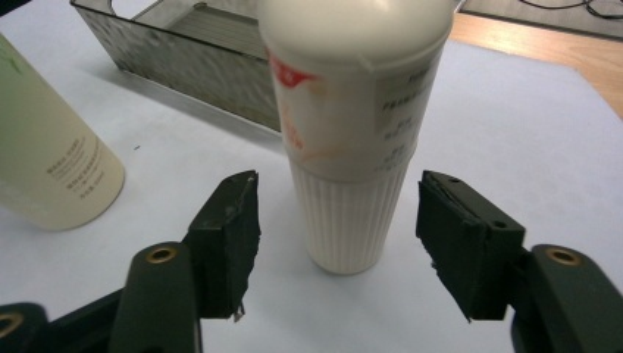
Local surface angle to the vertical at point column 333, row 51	36 deg
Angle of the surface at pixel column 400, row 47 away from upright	33 deg
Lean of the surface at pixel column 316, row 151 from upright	3 deg
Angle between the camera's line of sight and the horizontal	56 deg
